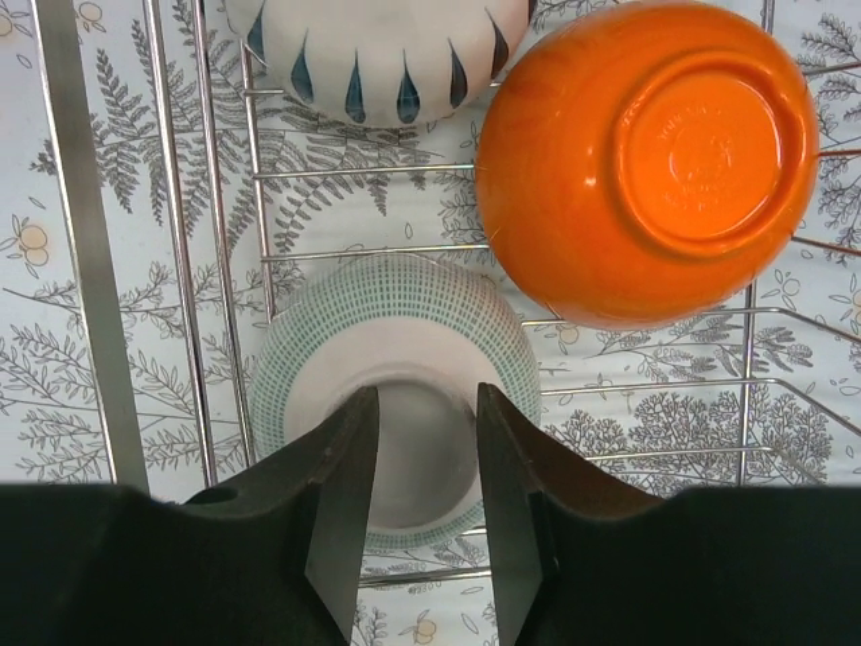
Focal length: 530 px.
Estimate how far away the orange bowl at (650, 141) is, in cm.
15.5
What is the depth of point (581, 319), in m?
0.19
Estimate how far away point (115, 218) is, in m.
0.21
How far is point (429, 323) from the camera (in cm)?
15.8
